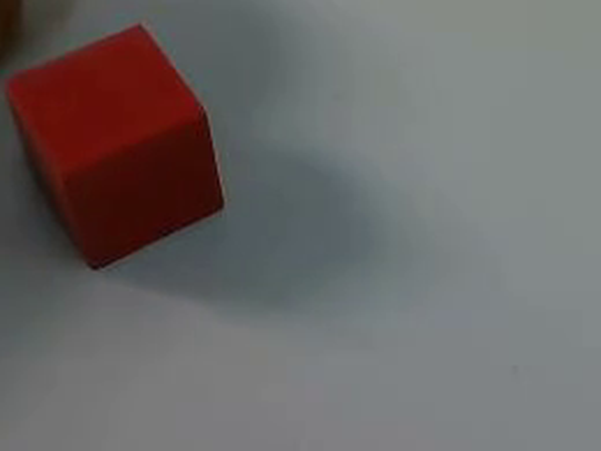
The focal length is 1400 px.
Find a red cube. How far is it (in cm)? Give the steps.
Position in the image: (114, 128)
Endpoints: (76, 51), (165, 234)
Apparent size = √((165 − 76)² + (234 − 51)²) = 203 px
Physical size ≈ 6.7 cm
Distance = focal length × physical size ÷ apparent size = 1400 × 6.7 ÷ 203 = 46.2 cm
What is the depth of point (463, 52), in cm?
53.9
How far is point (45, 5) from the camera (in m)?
0.552
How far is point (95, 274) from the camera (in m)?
0.469
